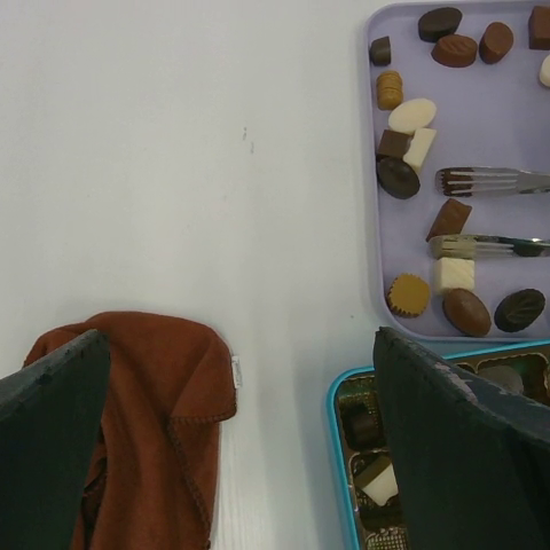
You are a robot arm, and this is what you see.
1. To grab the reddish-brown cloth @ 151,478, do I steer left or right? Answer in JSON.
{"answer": "left"}
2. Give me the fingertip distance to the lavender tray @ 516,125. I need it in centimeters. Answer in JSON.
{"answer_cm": 36.3}
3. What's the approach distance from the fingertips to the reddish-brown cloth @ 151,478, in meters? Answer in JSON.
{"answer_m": 0.018}
